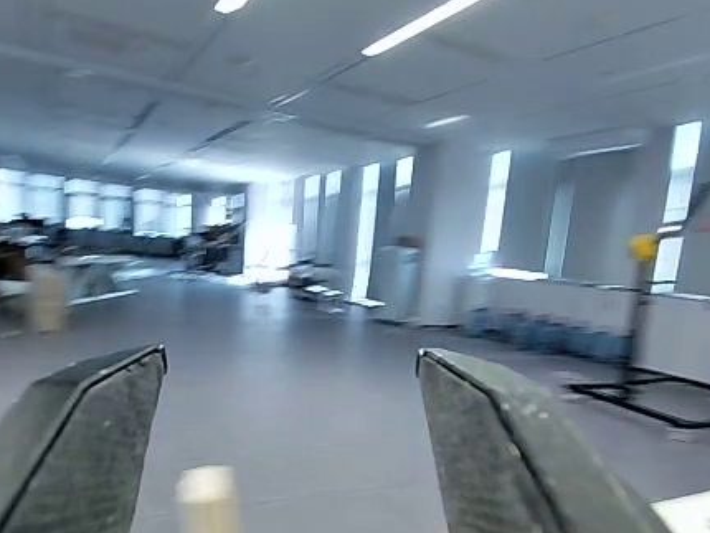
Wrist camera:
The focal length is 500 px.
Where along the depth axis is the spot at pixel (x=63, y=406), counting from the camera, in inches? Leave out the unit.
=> 2.5
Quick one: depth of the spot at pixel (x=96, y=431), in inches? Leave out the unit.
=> 2.6
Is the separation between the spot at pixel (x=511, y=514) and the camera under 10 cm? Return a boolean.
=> True
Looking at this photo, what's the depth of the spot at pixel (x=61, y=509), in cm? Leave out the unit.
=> 5.6
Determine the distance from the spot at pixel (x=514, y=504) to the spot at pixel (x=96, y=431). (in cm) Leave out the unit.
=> 5.8
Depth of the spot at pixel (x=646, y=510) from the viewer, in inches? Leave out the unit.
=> 2.2
